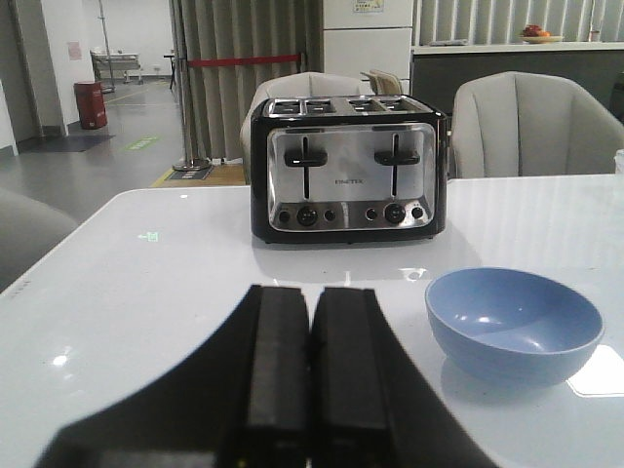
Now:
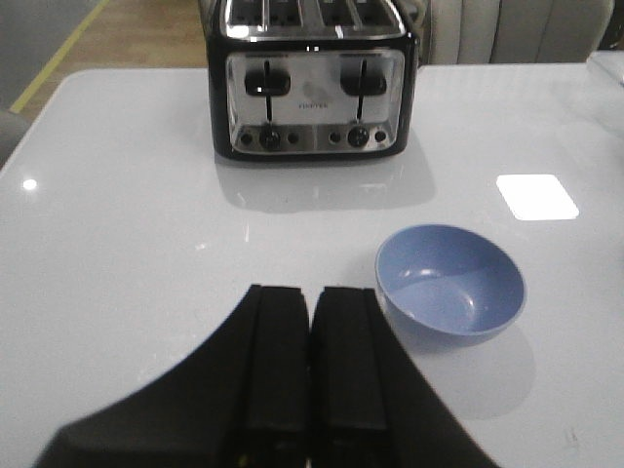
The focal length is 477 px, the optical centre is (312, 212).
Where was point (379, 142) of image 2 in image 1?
[417, 219]
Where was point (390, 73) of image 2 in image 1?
[422, 146]
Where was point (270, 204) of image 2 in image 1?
[307, 274]
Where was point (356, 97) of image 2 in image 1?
[390, 172]
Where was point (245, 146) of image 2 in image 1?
[283, 224]
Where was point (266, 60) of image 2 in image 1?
[305, 136]
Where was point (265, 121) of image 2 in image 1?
[303, 198]
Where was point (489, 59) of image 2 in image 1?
hidden
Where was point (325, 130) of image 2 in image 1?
[361, 206]
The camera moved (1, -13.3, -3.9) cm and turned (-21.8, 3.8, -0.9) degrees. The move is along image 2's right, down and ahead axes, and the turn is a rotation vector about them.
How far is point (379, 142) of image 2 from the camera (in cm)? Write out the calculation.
In image 1: (417, 219)
Lens distortion: small
With the camera's turn undone = (417, 219) rotated by (21.8, -3.8, 0.9) degrees = (391, 32)
Shift in y = 32 - 142 = -110 px
Pixels from centre = 32 - 212 = -180 px
Depth = (focal length * move down - pixels from centre * move ahead) / shift = (477 * (-13.3) - (-180) * (-3.9)) / (-110) = (-6344.1 - 702) / (-110) = -7046.1 / (-110) = 64.1 cm
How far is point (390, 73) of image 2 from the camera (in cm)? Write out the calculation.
In image 1: (422, 146)
Lens distortion: small
With the camera's turn undone = (422, 146) rotated by (21.8, -3.8, 0.9) degrees = (404, -55)
Shift in y = -55 - 73 = -128 px
Pixels from centre = -55 - 212 = -267 px
Depth = (focal length * move down - pixels from centre * move ahead) / shift = (477 * (-13.3) - (-267) * (-3.9)) / (-128) = (-6344.1 - 1041.3) / (-128) = -7385.4 / (-128) = 57.7 cm
